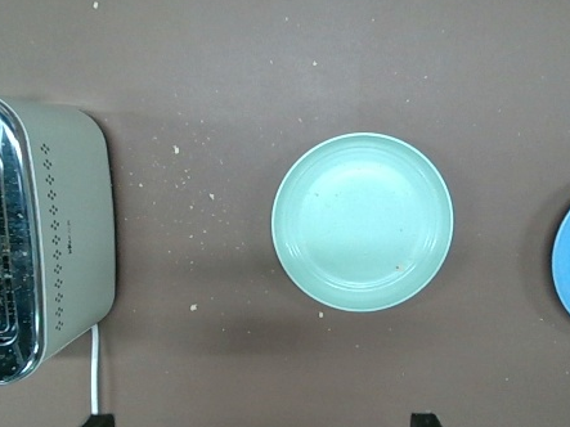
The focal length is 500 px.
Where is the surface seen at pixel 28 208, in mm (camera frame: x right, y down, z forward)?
(-206, -3, 405)

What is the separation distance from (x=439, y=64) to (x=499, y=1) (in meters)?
0.090

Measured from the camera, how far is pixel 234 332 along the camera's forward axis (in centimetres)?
59.0

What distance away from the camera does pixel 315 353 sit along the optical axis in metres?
0.588

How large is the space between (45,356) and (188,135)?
271 millimetres

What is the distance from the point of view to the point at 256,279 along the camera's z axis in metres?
0.582

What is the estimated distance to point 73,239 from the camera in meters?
0.469

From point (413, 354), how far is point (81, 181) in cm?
41.3

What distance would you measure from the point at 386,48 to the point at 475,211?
206 mm

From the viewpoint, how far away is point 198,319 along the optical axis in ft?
1.939

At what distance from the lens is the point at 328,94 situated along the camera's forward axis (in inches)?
21.82

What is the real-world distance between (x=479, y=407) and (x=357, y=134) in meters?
0.359

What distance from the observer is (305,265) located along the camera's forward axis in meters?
0.568

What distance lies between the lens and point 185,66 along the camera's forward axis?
22.01 inches

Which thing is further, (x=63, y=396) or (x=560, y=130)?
(x=63, y=396)

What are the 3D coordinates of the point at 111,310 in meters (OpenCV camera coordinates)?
(-0.208, 0.117, 0.596)

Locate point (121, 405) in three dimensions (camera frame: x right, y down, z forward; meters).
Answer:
(-0.202, 0.238, 0.609)

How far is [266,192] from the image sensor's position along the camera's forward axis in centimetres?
57.0

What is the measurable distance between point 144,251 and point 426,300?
33.4 cm

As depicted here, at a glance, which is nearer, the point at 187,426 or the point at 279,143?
the point at 279,143
